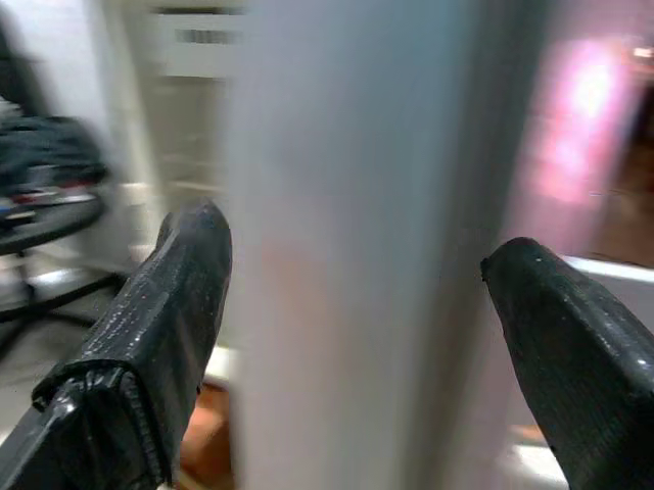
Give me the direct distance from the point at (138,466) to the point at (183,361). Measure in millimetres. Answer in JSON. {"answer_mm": 16}
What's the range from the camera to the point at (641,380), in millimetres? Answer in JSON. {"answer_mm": 56}
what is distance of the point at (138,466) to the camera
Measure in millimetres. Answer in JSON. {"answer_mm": 61}
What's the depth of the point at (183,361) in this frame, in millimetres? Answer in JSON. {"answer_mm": 67}
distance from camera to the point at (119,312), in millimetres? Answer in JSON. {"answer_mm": 63}
